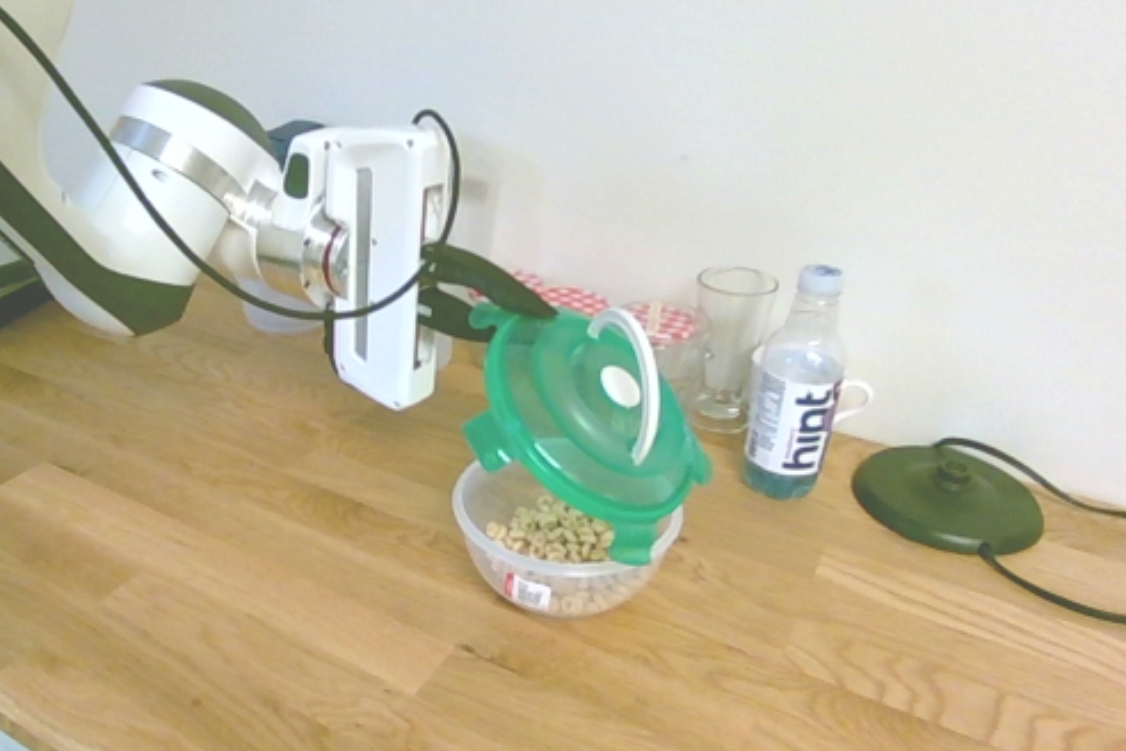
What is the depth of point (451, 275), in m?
0.600
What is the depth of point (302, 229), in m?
0.627
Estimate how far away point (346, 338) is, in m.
0.672
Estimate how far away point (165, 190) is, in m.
0.590
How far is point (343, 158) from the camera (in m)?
0.604
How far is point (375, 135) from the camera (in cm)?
58.2
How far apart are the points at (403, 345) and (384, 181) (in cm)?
11.6
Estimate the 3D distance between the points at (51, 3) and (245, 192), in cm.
22.6
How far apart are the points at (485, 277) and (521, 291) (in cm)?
2.6
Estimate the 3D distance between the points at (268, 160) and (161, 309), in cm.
13.9
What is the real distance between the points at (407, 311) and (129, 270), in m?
0.185
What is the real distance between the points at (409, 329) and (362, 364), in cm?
5.7
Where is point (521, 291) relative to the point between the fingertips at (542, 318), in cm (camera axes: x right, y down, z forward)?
-1.3, -1.8, 0.2
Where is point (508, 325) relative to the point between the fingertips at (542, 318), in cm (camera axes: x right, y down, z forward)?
-2.2, 0.4, 0.5
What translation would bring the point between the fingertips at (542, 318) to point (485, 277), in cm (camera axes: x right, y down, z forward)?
-3.7, -2.8, 0.7
